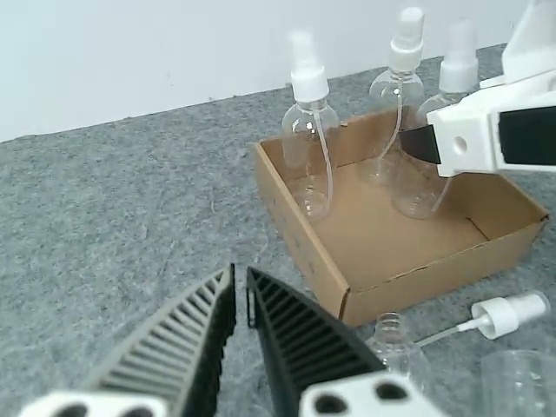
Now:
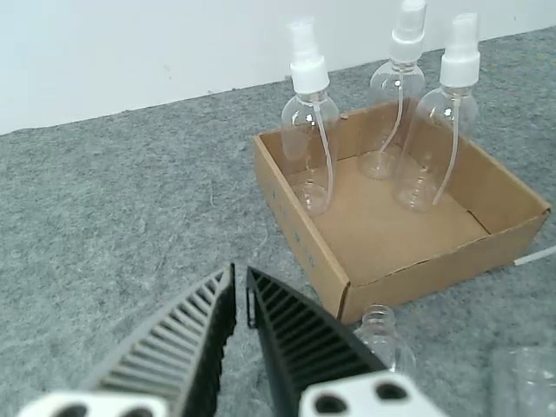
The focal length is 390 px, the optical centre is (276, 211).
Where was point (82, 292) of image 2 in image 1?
[84, 298]
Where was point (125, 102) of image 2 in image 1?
[127, 108]
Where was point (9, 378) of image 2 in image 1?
[11, 383]
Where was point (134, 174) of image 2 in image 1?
[135, 180]
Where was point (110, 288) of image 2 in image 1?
[112, 294]
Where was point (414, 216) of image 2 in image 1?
[414, 222]
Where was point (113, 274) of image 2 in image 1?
[115, 279]
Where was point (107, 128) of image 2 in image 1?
[109, 134]
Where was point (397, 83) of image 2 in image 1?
[396, 91]
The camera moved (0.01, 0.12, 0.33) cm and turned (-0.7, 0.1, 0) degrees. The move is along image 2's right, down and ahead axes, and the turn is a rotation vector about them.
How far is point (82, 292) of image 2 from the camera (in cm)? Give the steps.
Same point in image 1: (84, 298)
Lens distortion: small
With the camera's turn undone = (84, 298) rotated by (0.7, -0.1, 0) degrees = (84, 293)
Parallax in x = 84 - 82 = 2 px, too small to triangulate
Depth ≈ 34.6 cm
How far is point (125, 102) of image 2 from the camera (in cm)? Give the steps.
Same point in image 1: (127, 108)
Lens distortion: small
With the camera's turn undone = (127, 108) rotated by (0.7, -0.1, 0) degrees = (126, 103)
Parallax in x = 126 - 125 = 1 px, too small to triangulate
Depth ≈ 55.6 cm
